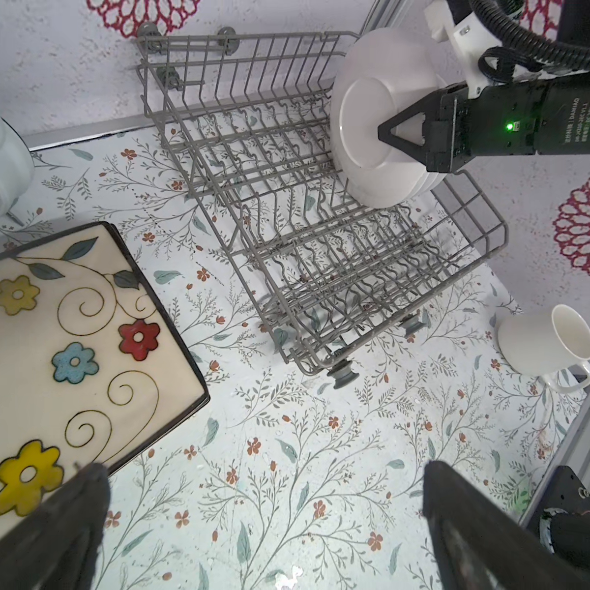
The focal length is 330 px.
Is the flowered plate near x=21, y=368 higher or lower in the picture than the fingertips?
higher
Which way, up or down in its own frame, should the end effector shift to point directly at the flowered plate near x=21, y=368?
down
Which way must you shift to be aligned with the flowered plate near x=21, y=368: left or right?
left
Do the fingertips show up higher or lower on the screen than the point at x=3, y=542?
higher
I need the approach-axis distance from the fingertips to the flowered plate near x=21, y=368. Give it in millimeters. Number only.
170
